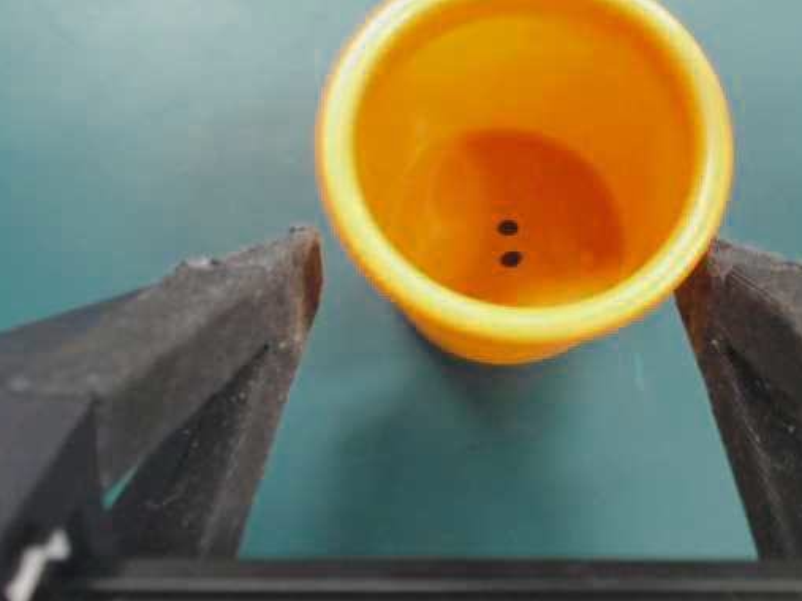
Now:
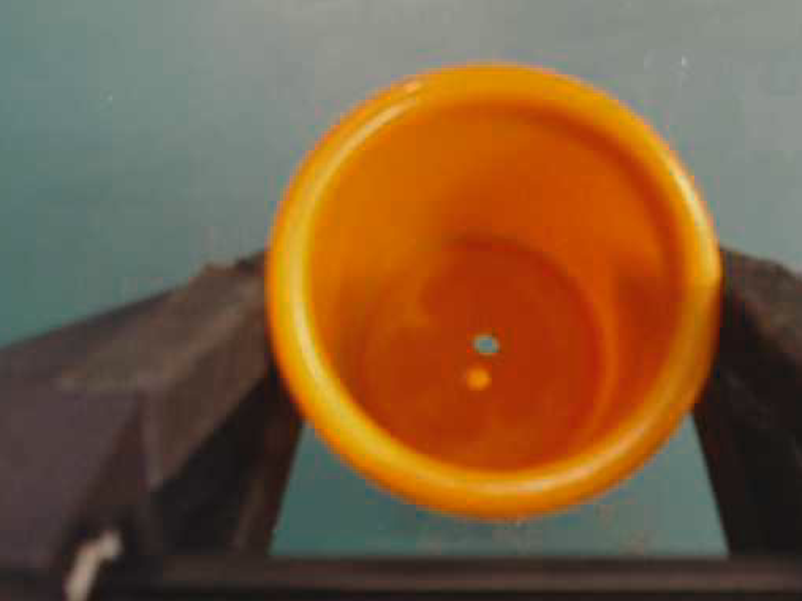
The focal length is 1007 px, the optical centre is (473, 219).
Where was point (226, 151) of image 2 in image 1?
out of view
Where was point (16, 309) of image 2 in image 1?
out of view
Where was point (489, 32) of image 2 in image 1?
out of view
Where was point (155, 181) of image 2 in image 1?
out of view
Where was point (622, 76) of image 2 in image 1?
out of view
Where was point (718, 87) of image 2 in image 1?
out of view
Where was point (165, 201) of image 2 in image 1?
out of view
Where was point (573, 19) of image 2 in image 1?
out of view
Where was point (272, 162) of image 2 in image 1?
out of view
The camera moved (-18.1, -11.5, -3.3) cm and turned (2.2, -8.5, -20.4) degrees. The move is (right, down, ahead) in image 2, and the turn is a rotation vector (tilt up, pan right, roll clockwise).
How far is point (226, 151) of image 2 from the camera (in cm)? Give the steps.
Match in image 1: out of view, so can't triangulate
Depth ≈ 28.2 cm
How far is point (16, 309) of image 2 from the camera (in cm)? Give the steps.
Match in image 1: out of view, so can't triangulate
Depth ≈ 26.6 cm
